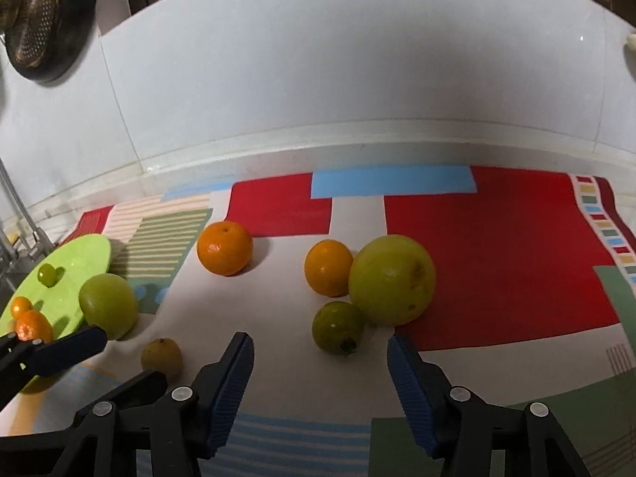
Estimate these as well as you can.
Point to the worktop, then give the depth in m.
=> (x=297, y=157), 0.279 m
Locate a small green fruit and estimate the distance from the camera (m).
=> (x=337, y=327), 0.140 m
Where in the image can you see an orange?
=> (x=329, y=267)
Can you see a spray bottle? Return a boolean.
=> False
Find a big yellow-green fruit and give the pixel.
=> (x=392, y=280)
